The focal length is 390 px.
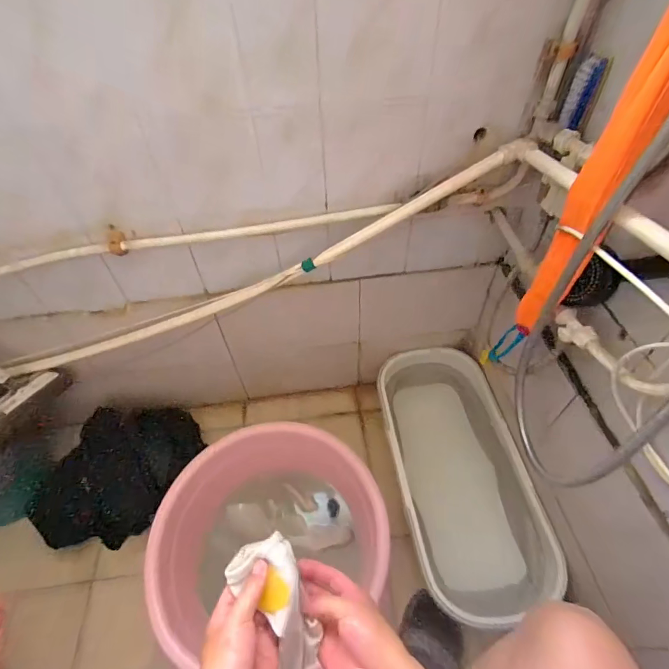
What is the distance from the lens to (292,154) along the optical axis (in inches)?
22.57

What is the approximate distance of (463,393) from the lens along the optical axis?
0.926 meters

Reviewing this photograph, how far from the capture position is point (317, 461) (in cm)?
84.2

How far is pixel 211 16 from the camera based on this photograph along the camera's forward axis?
0.438m

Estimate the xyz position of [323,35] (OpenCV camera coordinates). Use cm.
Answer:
(-1.3, -36.3, 46.3)

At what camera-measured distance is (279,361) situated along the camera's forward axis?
1.012m

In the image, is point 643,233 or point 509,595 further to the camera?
point 509,595

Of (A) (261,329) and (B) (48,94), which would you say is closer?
(B) (48,94)

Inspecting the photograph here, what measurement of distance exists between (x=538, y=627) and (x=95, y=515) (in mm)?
878

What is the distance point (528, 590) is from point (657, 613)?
220 mm

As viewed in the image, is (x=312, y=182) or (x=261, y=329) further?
(x=261, y=329)

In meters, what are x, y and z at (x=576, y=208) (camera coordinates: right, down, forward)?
(0.289, -0.150, 0.459)

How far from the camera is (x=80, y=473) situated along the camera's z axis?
2.876 ft

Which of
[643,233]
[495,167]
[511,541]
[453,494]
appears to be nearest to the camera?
[643,233]

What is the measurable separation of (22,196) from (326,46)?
1.626 feet

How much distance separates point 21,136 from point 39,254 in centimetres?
20.6

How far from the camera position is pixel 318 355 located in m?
1.007

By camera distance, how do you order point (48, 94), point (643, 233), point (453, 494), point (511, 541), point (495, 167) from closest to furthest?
1. point (643, 233)
2. point (48, 94)
3. point (495, 167)
4. point (511, 541)
5. point (453, 494)

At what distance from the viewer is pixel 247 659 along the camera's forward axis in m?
0.336

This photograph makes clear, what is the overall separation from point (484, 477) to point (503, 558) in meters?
0.154

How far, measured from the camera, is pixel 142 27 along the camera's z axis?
0.444 metres

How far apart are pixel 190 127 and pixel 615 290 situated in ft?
2.046

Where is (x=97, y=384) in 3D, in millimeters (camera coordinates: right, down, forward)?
(-532, 113, 878)
